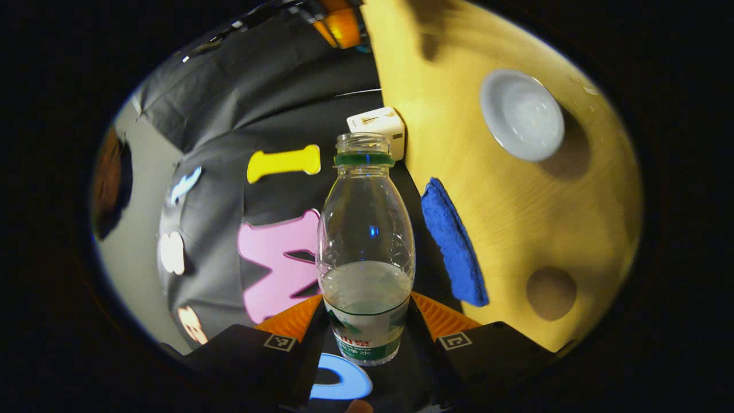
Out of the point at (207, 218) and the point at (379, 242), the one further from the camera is the point at (207, 218).
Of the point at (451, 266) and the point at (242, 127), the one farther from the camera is the point at (242, 127).
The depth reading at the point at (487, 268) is 0.25 m.
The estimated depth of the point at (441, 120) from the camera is 0.29 m.
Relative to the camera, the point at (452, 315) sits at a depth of 0.09 m.
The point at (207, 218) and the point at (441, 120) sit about 0.89 m from each other.
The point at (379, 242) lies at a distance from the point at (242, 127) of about 0.90 m.
